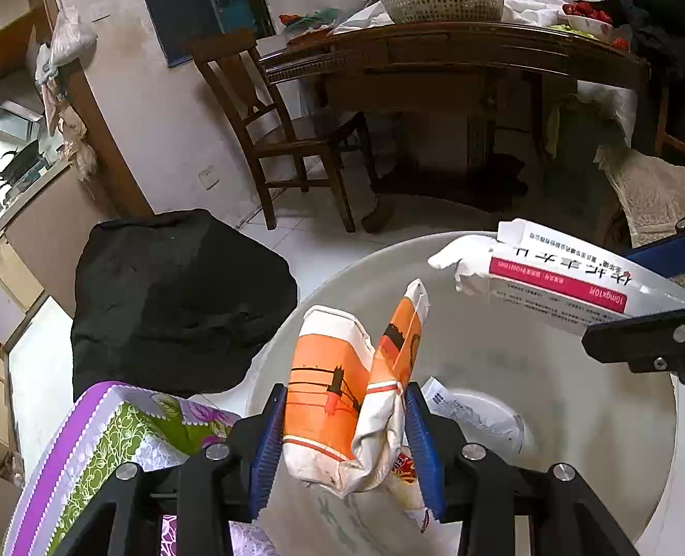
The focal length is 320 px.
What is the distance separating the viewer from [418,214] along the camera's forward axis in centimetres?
118.0

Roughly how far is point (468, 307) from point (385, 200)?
33.70 inches

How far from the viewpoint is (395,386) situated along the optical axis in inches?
3.84

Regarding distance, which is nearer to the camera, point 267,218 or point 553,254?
point 553,254

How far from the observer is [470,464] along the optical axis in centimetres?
6.4

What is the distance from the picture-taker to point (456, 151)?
2.968 feet

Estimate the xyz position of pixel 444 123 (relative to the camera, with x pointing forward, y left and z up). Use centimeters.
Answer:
(86.5, -31.1, 48.6)

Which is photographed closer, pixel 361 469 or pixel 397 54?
pixel 361 469

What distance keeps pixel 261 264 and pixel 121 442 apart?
857 mm

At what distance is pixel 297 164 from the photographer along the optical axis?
143.2cm

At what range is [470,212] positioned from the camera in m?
1.116

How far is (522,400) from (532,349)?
2.85 inches

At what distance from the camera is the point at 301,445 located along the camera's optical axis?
8.9 centimetres

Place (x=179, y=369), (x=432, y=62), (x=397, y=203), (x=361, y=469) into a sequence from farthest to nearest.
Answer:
1. (x=397, y=203)
2. (x=179, y=369)
3. (x=432, y=62)
4. (x=361, y=469)

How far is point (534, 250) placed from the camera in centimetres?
10.2

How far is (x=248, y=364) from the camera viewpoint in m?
0.884

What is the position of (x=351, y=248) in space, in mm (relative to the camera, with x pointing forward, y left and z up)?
(1133, -33, 107)

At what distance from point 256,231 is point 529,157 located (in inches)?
51.28

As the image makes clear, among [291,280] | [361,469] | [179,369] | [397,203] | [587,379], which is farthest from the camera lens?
[397,203]

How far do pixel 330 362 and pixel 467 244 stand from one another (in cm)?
7.2

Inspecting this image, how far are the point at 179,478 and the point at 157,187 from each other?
1282 millimetres

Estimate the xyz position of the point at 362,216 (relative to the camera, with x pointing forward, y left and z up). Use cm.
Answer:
(123.9, -7.7, 24.3)

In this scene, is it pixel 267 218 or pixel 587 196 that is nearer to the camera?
pixel 587 196
